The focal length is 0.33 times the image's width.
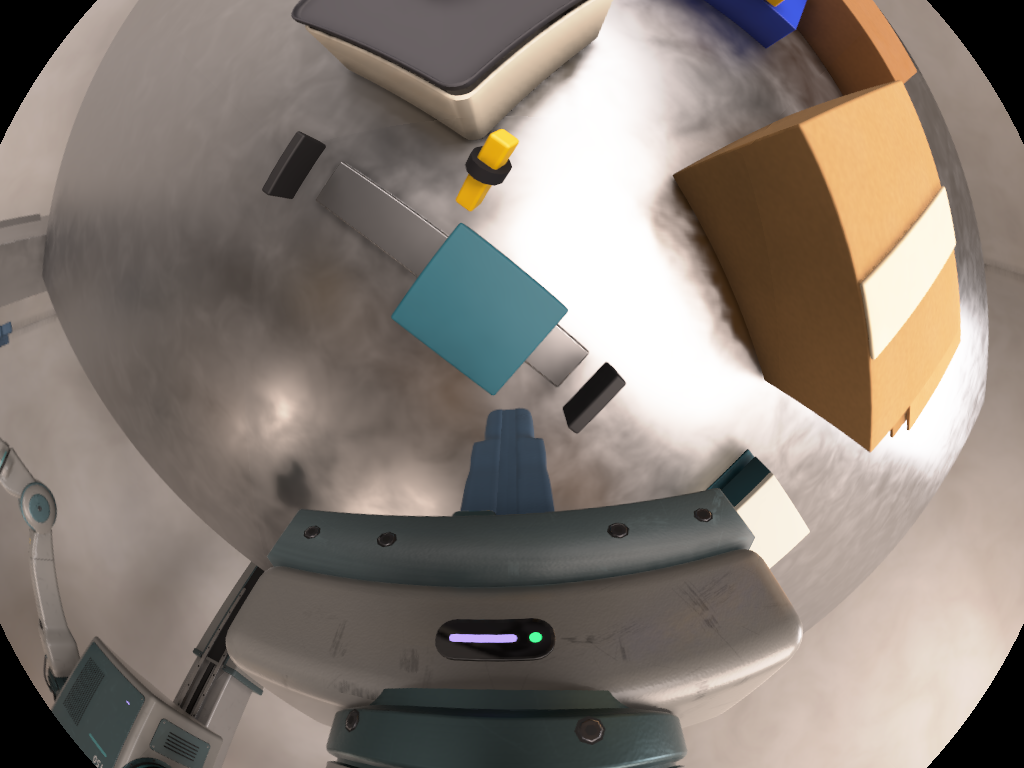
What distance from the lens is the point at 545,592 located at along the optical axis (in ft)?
0.171

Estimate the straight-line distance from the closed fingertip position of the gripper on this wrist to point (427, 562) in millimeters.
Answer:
104

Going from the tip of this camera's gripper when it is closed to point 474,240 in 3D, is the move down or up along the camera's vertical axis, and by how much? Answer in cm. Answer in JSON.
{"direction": "up", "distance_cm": 10.0}

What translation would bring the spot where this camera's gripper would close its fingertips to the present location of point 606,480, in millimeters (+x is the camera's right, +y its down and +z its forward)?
(95, 76, 160)

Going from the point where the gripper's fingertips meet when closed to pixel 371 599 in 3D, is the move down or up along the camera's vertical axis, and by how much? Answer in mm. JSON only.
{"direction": "down", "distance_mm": 19}

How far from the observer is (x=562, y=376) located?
0.896 ft

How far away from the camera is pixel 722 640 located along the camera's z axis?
1.41 inches

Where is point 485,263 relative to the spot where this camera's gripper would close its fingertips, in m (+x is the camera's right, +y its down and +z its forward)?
(-0.014, -0.087, 0.017)

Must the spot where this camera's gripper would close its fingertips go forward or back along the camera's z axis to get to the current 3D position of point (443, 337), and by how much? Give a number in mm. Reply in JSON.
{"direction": "forward", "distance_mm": 33}

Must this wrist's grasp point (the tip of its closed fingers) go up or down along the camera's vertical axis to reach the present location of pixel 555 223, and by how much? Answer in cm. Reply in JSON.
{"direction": "up", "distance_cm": 14.3}

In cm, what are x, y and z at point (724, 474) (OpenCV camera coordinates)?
(23.6, 10.1, 31.9)

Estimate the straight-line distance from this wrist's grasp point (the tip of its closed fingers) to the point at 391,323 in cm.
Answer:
16.2

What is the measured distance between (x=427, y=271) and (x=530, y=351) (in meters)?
0.075

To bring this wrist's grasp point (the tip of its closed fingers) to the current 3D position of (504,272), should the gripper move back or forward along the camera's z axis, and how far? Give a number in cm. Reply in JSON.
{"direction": "forward", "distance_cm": 1.9}

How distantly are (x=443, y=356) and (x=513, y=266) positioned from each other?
67mm

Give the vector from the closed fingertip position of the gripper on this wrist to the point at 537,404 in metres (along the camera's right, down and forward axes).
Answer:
(0.023, -0.003, 0.131)

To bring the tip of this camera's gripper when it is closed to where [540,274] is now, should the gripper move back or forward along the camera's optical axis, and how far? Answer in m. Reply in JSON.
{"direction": "forward", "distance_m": 0.091}

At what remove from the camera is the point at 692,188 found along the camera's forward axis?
0.679 feet

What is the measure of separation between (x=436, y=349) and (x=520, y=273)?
0.216ft

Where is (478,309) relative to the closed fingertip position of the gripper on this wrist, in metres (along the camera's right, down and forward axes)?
(-0.018, -0.063, 0.027)
